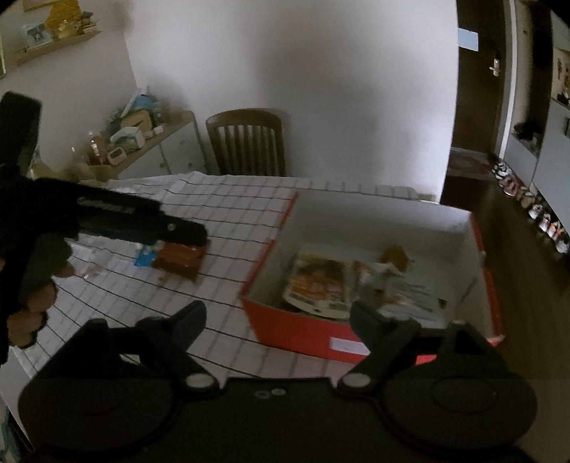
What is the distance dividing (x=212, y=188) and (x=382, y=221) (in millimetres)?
439

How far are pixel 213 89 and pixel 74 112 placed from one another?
2.266 feet

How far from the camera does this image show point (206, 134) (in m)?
1.294

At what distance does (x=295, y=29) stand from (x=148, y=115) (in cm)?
80.0

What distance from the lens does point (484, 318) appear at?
0.212 m

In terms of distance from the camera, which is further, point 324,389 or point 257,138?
point 257,138

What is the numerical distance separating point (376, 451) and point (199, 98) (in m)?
1.426

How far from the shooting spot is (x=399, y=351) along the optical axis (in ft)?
0.225

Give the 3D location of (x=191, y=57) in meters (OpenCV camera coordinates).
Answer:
(-0.425, -0.896, 1.002)

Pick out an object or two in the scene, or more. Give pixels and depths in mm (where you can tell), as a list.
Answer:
- white printed wrapper (409, 291)
- small brown snack (395, 258): 372 mm

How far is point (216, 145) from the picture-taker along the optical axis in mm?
1293

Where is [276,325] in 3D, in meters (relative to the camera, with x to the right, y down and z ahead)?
(-0.003, 0.088, 0.275)

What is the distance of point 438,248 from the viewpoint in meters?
0.370

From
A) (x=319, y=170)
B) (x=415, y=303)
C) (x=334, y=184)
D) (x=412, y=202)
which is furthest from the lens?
(x=319, y=170)

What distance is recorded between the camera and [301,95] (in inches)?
40.92

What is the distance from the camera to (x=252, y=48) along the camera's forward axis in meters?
0.925

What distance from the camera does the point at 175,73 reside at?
1.075 m

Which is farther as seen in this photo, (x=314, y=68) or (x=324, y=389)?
(x=314, y=68)
